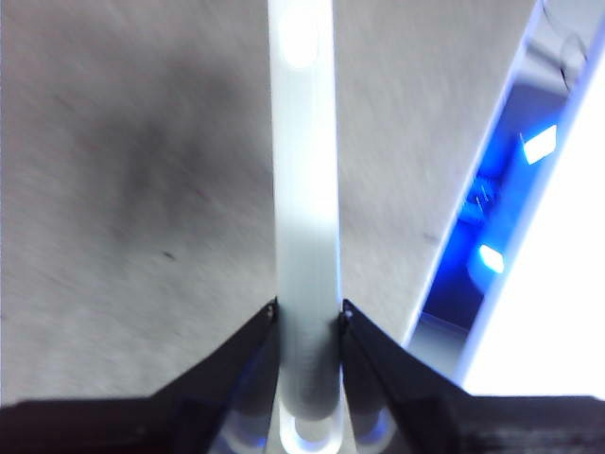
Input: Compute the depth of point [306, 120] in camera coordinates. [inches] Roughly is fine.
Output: 4 in.
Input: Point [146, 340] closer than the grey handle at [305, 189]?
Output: No.
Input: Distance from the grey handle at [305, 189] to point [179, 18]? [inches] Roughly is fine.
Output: 8 in.
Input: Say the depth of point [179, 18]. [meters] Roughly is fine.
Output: 0.26 m.
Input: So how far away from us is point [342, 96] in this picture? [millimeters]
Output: 249 mm.
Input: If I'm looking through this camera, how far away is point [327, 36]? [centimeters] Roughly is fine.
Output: 11 cm.
